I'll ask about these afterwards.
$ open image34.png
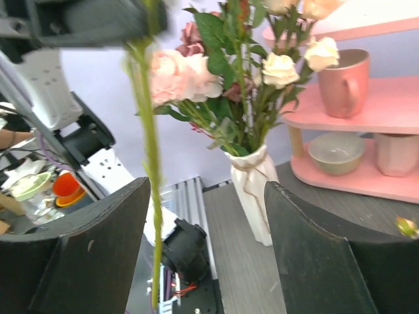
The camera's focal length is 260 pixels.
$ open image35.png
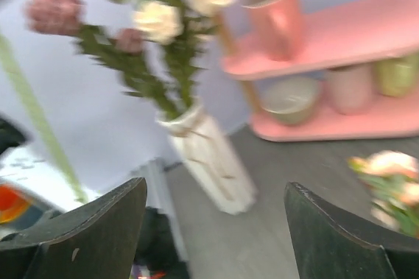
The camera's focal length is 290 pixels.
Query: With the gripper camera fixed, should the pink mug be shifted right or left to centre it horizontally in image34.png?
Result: left
